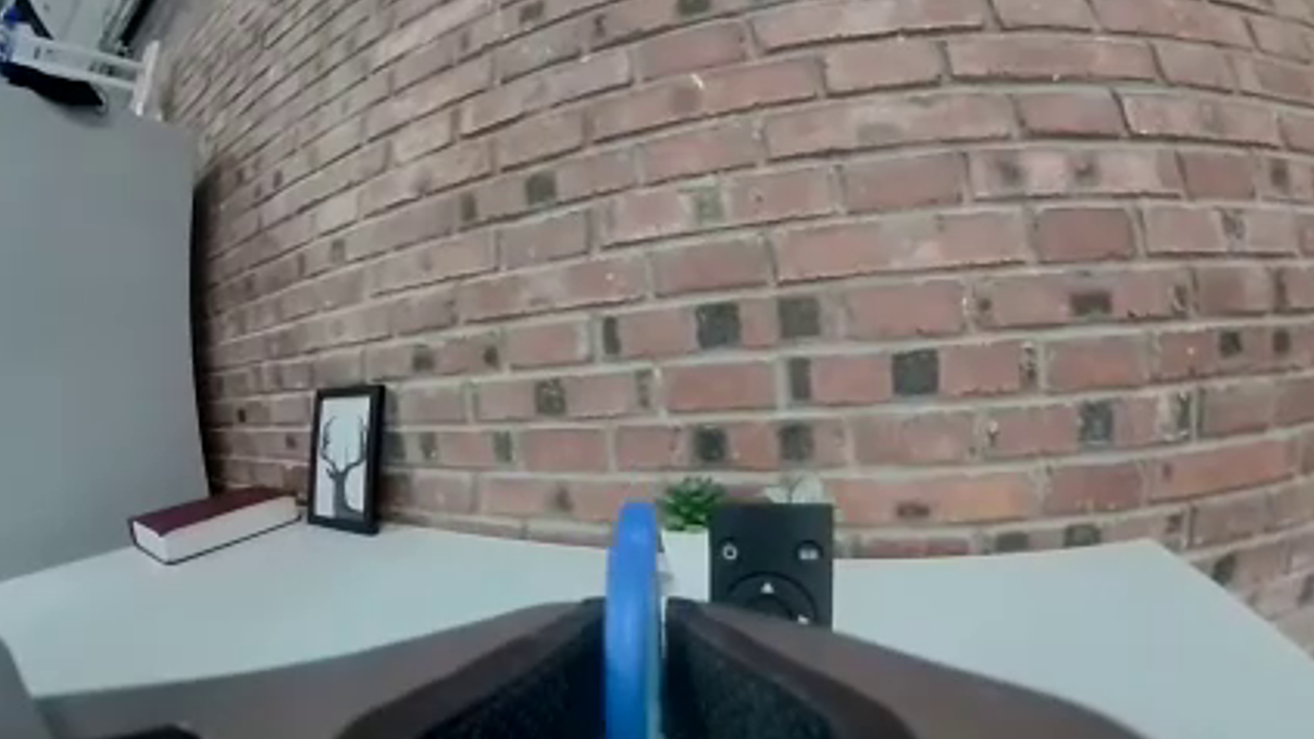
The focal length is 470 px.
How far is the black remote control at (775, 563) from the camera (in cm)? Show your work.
True size: about 4.1 cm
Edges: (709, 563), (834, 563)
Size in the image = 834 - 709 = 125 px
Distance from the camera = focal length * true size / size in the image = 470 * 4.1 / 125 = 15.4 cm
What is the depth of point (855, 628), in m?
0.301
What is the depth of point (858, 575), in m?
0.375
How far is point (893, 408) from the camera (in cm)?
39.8
